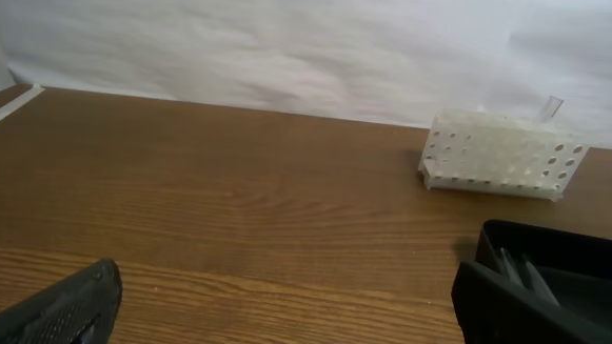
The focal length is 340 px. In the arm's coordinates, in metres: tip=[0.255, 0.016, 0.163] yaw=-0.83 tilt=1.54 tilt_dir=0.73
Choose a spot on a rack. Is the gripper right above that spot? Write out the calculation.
Rack: pixel (497, 155)
Going straight down, the gripper lands: below the image
Error right in the image ~ 0.265 m
Error up in the image ~ 0.332 m
Image right, in the arm's axes = (cos(yaw), sin(yaw)) = (cos(-0.83), sin(-0.83)) = (0.675, -0.738)
Image up, in the arm's axes = (-sin(yaw), cos(yaw)) = (0.738, 0.675)
Move = error right * image right + error up * image up = 0.265 * (0.675, -0.738) + 0.332 * (0.738, 0.675) = (0.424, 0.029) m
New position = tip + move = (0.255, 0.016) + (0.424, 0.029) = (0.679, 0.045) m
Distance to move = sqrt(0.424**2 + 0.029**2) = 0.425 m
Lined up (within 0.02 m)? 0.425 >= 0.02, so no
